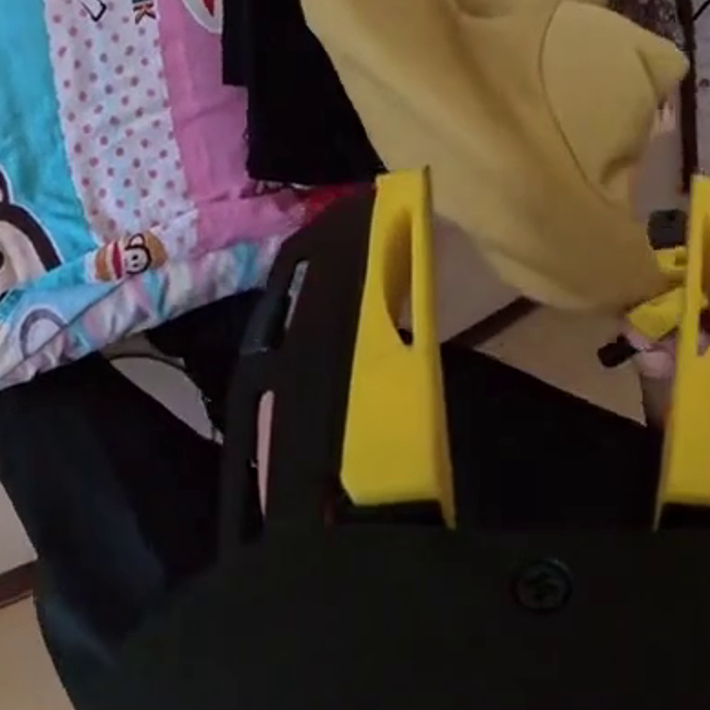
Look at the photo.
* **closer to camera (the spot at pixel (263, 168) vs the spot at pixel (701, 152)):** the spot at pixel (263, 168)
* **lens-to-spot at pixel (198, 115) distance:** 0.478 meters
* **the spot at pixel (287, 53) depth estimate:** 0.425 meters
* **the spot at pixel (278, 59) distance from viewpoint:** 0.425 meters
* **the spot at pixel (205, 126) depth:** 0.486 meters
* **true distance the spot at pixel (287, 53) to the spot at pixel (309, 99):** 0.048 meters
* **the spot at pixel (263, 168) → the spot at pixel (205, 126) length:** 0.076 meters
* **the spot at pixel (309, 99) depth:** 0.454 meters
